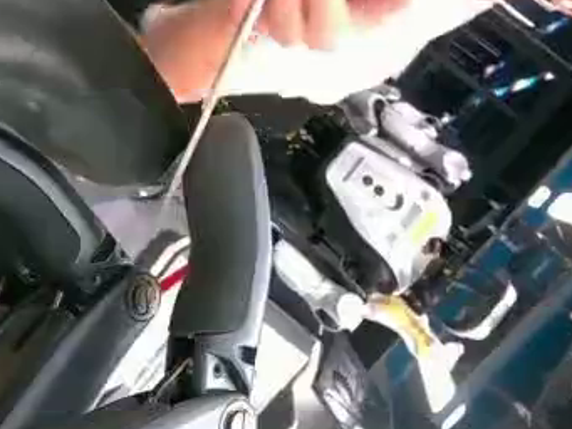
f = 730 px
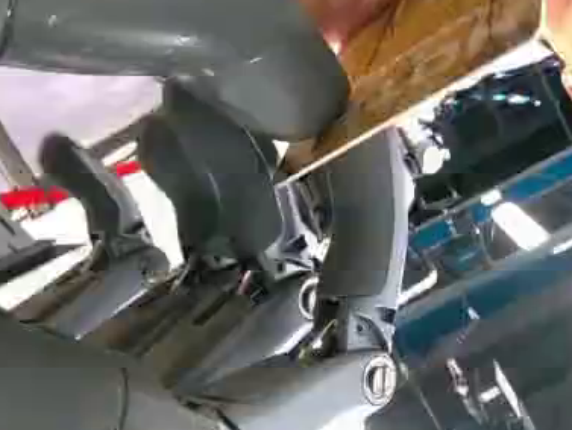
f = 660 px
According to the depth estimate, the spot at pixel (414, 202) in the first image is 2.10 metres from the camera.
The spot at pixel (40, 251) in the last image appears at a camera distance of 1.47 metres.
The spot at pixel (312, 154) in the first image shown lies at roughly 2.17 metres from the camera.
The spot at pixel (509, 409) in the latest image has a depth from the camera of 2.18 metres.
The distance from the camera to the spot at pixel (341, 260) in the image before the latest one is 2.13 metres.
